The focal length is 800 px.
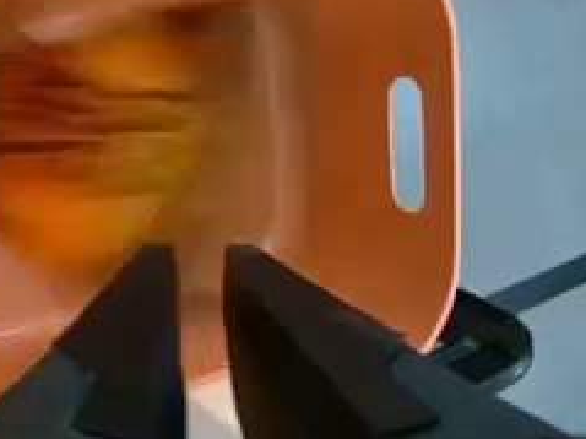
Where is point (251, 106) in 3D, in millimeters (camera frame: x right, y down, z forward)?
(-15, -41, 289)

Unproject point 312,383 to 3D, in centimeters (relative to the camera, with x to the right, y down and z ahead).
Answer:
(0.1, 1.5, 7.6)

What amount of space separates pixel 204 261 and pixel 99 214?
47mm

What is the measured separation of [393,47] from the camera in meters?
0.267

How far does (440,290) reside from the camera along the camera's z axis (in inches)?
10.77

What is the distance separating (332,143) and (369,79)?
30 millimetres

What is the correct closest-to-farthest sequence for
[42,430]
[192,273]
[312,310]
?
1. [42,430]
2. [312,310]
3. [192,273]

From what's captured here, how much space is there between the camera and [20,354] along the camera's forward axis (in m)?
0.260

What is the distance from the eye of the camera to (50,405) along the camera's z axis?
6.2 centimetres

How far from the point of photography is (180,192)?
27.6cm

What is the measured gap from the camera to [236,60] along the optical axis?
0.912 ft

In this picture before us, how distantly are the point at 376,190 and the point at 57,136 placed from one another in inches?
4.46

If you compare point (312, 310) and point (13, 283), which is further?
point (13, 283)

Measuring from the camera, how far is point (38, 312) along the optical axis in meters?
0.267

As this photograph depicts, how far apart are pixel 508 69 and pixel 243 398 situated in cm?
160.2

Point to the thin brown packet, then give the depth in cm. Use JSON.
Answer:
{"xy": [77, 153], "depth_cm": 25.0}

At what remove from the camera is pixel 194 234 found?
285mm

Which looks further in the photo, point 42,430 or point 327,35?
point 327,35
